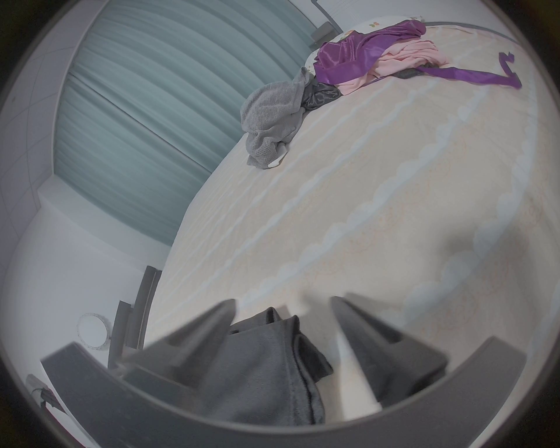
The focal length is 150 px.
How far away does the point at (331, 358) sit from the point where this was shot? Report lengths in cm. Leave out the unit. 7.7
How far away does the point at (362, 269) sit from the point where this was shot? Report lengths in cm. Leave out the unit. 9.4
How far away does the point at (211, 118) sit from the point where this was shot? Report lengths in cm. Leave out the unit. 113.4
